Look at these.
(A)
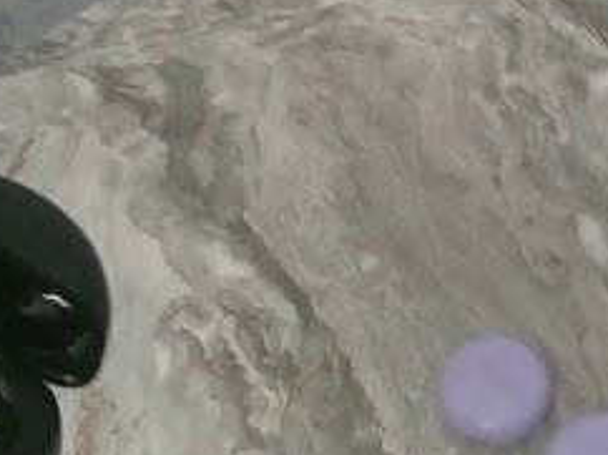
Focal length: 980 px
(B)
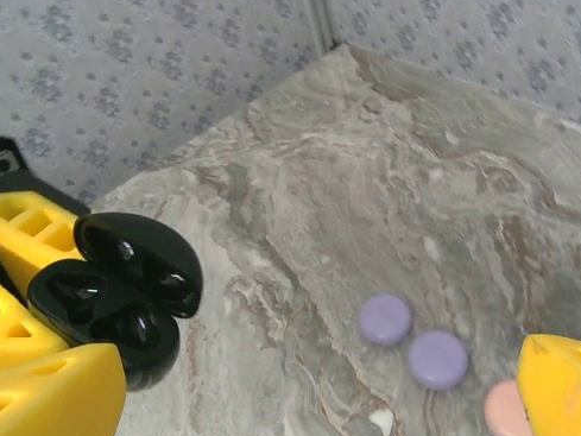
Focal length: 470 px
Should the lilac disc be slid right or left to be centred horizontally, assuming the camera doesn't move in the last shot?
left

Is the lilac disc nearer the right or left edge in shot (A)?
right

